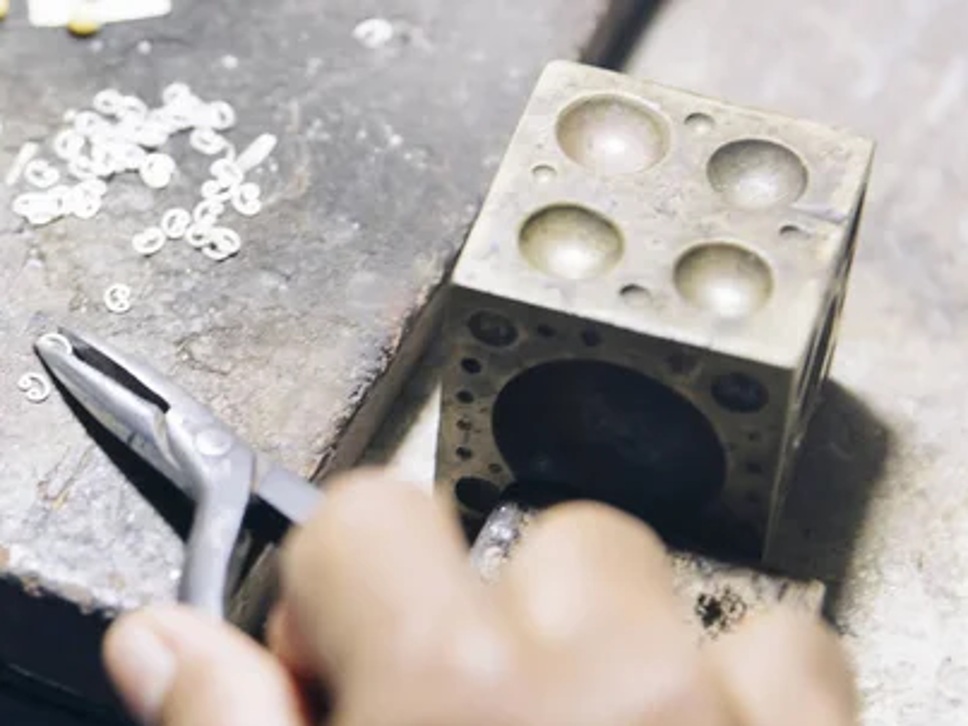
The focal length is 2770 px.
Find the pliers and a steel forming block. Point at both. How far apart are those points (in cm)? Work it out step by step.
Pliers: at (183, 457), depth ≈ 46.5 cm
Steel forming block: at (652, 304), depth ≈ 44.2 cm
Gap across the image ≈ 7.9 cm
Depth gap = 46.5 − 44.2 = 2.3 cm
Total distance = √(gap across the image² + depth gap²) = √(7.9² + 2.3²) = 8.2 cm
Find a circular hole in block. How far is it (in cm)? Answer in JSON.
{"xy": [608, 438], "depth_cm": 47.2}
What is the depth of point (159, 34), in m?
0.564
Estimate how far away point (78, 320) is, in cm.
51.0
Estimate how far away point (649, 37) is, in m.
0.603
